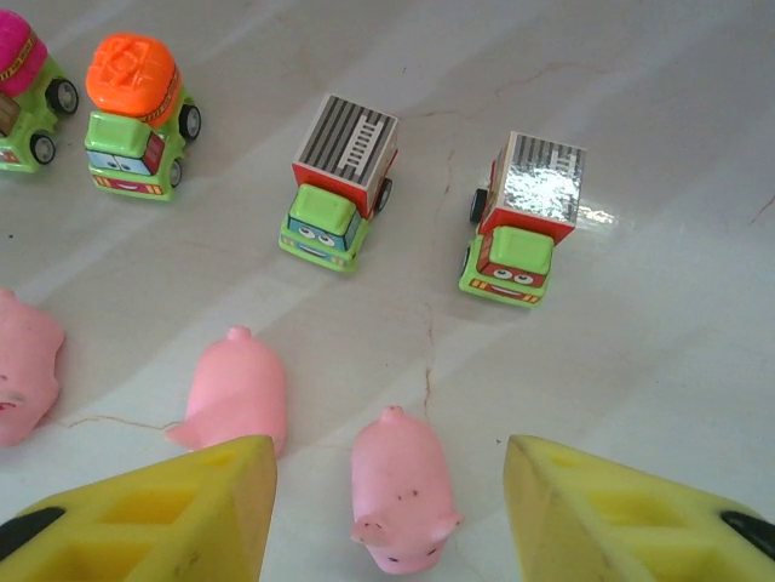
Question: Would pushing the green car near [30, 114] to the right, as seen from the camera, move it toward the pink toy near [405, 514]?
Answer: yes

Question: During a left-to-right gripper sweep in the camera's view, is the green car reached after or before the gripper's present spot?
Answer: before

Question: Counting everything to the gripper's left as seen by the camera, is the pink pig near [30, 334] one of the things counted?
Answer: yes

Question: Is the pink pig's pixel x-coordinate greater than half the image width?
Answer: no

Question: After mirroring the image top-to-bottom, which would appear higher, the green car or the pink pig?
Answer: the pink pig

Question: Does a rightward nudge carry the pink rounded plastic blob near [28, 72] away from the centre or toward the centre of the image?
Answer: toward the centre

